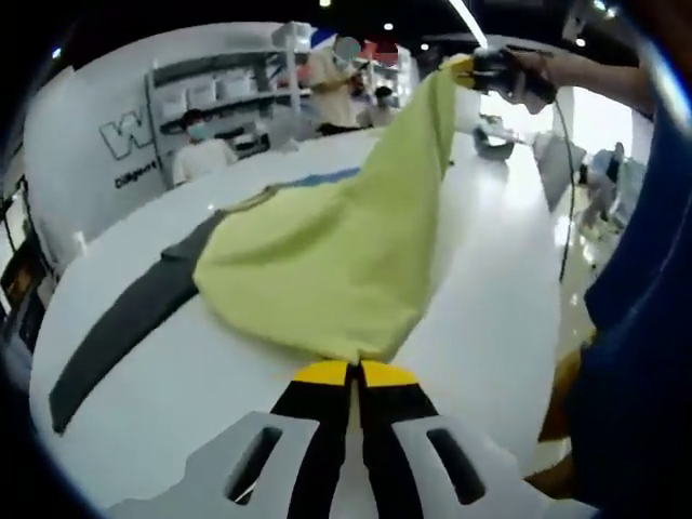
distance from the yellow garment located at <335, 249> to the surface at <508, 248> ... 7.8in
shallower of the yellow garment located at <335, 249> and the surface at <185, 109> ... the yellow garment located at <335, 249>
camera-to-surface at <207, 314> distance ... 7.0in
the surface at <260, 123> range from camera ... 81.5in
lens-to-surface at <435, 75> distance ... 7.7in
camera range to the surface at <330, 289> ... 7.0in
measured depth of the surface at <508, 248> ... 8.8in
